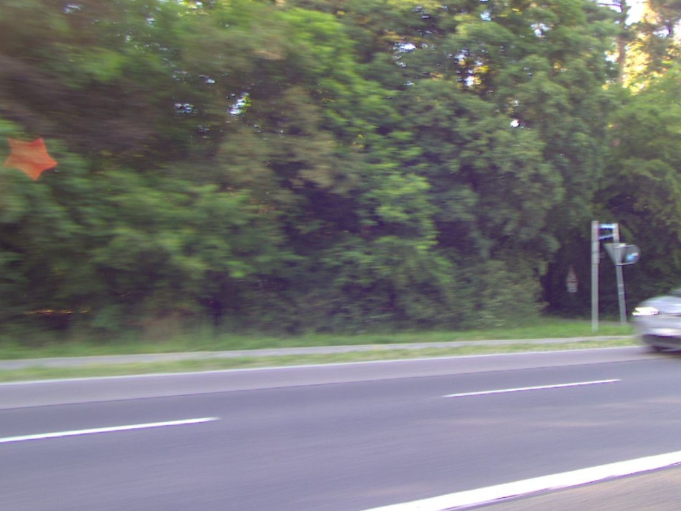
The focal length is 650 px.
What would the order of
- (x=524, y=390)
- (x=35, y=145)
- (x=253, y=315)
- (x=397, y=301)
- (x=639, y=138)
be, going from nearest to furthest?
(x=524, y=390) < (x=35, y=145) < (x=253, y=315) < (x=397, y=301) < (x=639, y=138)

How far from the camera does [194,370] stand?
9218mm

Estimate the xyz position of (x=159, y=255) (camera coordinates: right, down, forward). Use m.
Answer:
(-4.14, 0.01, 15.24)

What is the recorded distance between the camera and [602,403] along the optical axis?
7.16 metres

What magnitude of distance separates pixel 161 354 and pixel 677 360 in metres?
8.66

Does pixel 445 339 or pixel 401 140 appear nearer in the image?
pixel 445 339

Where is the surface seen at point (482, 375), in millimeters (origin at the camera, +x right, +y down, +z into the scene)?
(2011, 1624, 9012)

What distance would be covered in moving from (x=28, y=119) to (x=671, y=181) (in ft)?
73.4

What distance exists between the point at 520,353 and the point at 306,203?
9.60 meters

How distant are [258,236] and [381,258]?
3189mm

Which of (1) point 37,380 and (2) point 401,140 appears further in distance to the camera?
(2) point 401,140

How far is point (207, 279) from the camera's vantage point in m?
15.2

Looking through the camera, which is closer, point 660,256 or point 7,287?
point 7,287

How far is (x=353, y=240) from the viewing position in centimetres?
1676

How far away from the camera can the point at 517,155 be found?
19052 mm

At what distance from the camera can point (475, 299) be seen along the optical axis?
64.5ft

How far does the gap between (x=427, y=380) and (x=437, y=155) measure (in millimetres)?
12525

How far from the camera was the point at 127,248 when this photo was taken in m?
13.5

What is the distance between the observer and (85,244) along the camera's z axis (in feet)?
45.7

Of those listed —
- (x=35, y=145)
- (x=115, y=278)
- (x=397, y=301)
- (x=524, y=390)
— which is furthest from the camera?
(x=397, y=301)

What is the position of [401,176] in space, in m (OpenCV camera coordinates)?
(1.62, -2.00, 17.04)

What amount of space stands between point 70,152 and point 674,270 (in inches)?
1057

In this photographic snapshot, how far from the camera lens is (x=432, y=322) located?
18336mm
